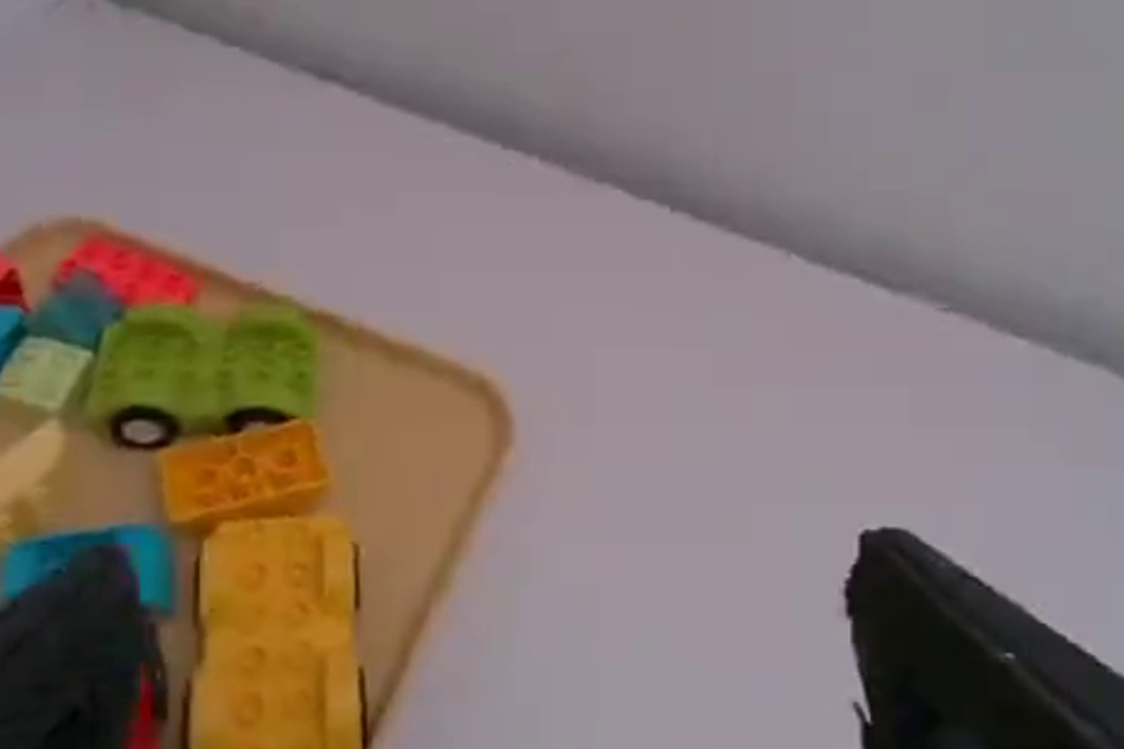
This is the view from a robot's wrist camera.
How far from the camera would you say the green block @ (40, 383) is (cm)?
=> Approximately 40.8 centimetres.
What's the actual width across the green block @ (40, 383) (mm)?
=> Approximately 34 millimetres.
